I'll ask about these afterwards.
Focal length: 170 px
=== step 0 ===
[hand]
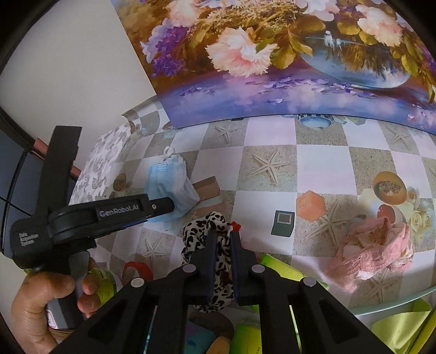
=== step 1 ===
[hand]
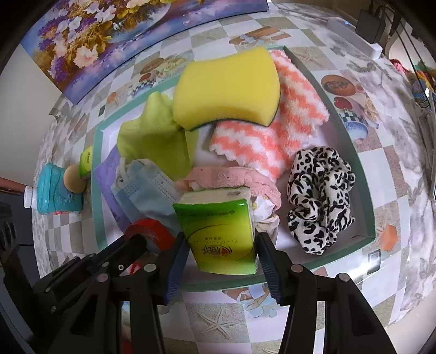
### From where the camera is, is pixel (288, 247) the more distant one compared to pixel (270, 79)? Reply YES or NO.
YES

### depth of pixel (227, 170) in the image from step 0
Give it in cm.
20.3 cm

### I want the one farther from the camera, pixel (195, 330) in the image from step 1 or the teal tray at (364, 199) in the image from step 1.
pixel (195, 330) in the image from step 1

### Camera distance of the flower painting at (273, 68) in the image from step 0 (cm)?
15.7 cm

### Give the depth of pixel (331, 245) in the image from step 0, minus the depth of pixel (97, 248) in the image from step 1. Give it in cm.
-8.0 cm

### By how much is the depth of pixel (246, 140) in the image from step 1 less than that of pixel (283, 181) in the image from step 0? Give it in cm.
3.9 cm

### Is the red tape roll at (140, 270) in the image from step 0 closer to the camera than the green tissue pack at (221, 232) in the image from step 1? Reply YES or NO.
NO

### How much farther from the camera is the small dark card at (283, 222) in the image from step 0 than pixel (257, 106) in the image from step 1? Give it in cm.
4.2 cm

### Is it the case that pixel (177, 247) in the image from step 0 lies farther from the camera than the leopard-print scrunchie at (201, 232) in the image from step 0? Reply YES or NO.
YES

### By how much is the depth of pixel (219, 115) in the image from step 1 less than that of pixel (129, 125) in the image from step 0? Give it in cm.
27.4 cm

